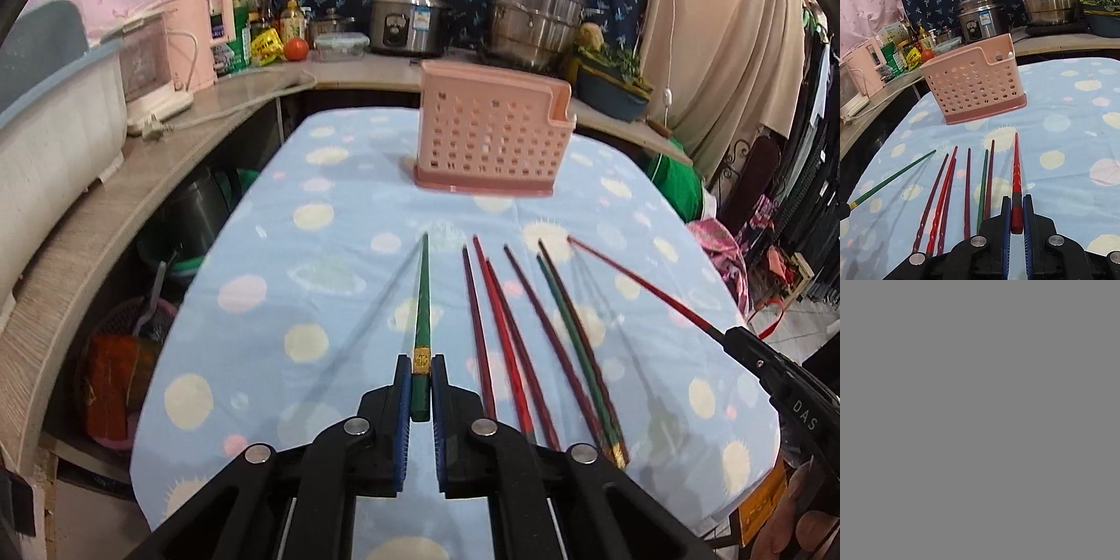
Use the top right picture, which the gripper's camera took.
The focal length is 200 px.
<question>If I'm looking through this camera, how far away is the tablecloth seen at (x=1112, y=137)?</question>
<answer>0.245 meters</answer>
<question>So how far away from us is point (x=865, y=156) in this picture?</question>
<answer>0.716 meters</answer>
<question>Figure out the depth difference between point (x=970, y=42) and the closer point (x=900, y=81)</question>
<answer>0.202 meters</answer>
<question>What's the straight distance from the tablecloth seen at (x=1112, y=137) over to point (x=1022, y=164)?</question>
<answer>0.143 meters</answer>
<question>Point (x=1022, y=164) or point (x=930, y=123): which one is farther away from the camera?</question>
<answer>point (x=930, y=123)</answer>
<question>Hey, which is nearer the camera, point (x=1070, y=270) or point (x=950, y=195)?</question>
<answer>point (x=1070, y=270)</answer>
<question>Kindly provide the distance between point (x=930, y=123) and point (x=900, y=81).</question>
<answer>0.406 meters</answer>
